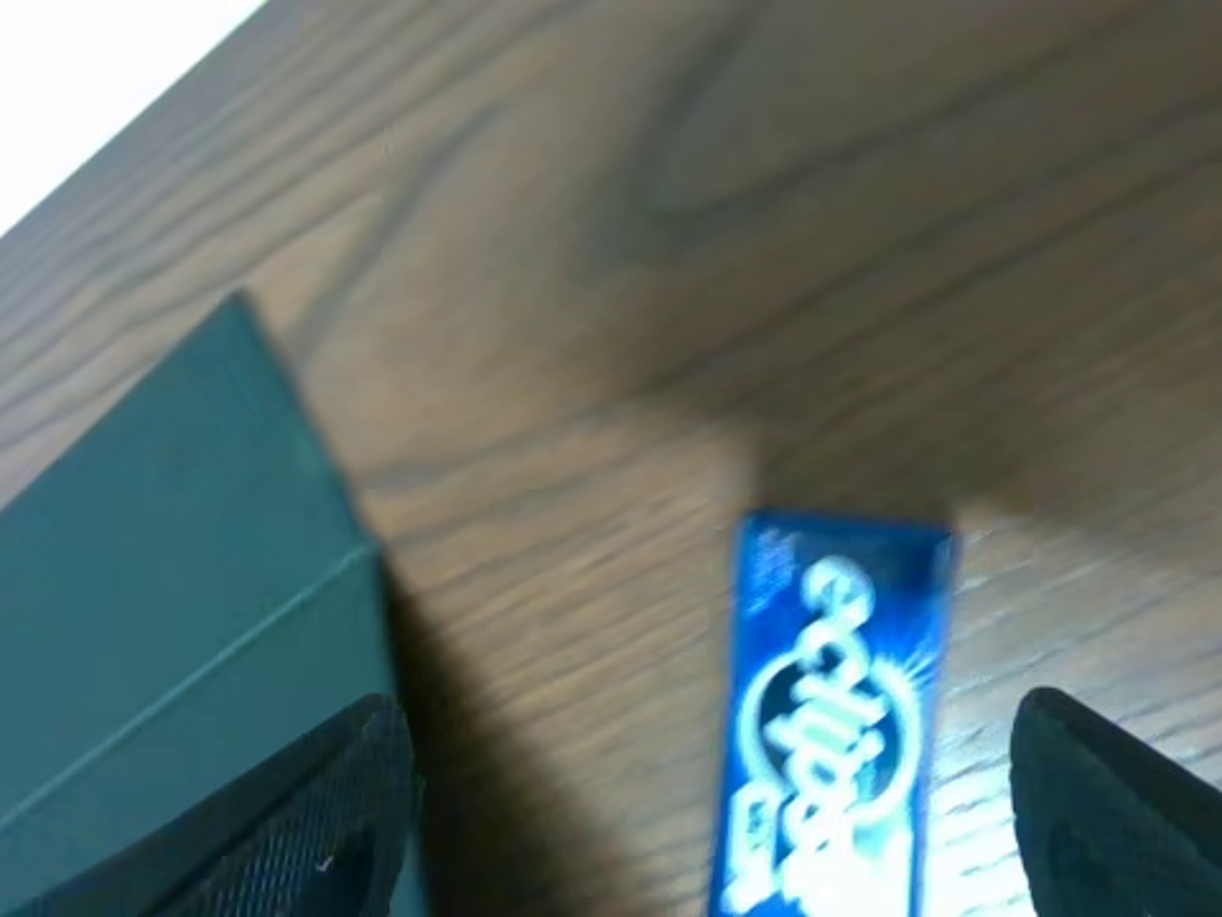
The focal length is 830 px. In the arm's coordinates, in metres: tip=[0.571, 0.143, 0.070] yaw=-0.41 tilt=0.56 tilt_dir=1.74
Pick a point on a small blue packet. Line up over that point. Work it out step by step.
Small blue packet: at (833, 714)
Going straight down, the gripper lands at: (798, 662)
Offset right in the picture ≈ 0.007 m
Offset up in the picture ≈ -0.008 m
Picture right, in the arm's axes = (cos(yaw), sin(yaw)) = (cos(-0.41), sin(-0.41)) = (0.917, -0.399)
Picture up, in the arm's axes = (-sin(yaw), cos(yaw)) = (0.399, 0.917)
Move = offset right × picture right + offset up × picture up = 0.007 × (0.917, -0.399) + (-0.008) × (0.399, 0.917) = (0.003, -0.010) m
Goal = tip + move = (0.571, 0.143) + (0.003, -0.010) = (0.574, 0.133) m
Distance to move = √(0.003² + (-0.010)²) = 0.010 m
Lined up already (within 0.02 m)? 0.010 < 0.02, so yes
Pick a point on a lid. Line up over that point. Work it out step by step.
Lid: at (123, 635)
Going straight down, the gripper lands at: (798, 662)
Offset right in the picture ≈ -0.194 m
Offset up in the picture ≈ -0.013 m (as if seen from straight overhead; perspective puts the point's pixel above the landing spot)
Picture right, in the arm's axes = (cos(yaw), sin(yaw)) = (cos(-0.41), sin(-0.41)) = (0.917, -0.399)
Picture up, in the arm's axes = (-sin(yaw), cos(yaw)) = (0.399, 0.917)
Move = offset right × picture right + offset up × picture up = -0.194 × (0.917, -0.399) + (-0.013) × (0.399, 0.917) = (-0.183, 0.065) m
Goal = tip + move = (0.571, 0.143) + (-0.183, 0.065) = (0.388, 0.208) m
Distance to move = √((-0.183)² + 0.065²) = 0.194 m
Lined up already (within 0.02 m)? 0.194 ≥ 0.02, so no
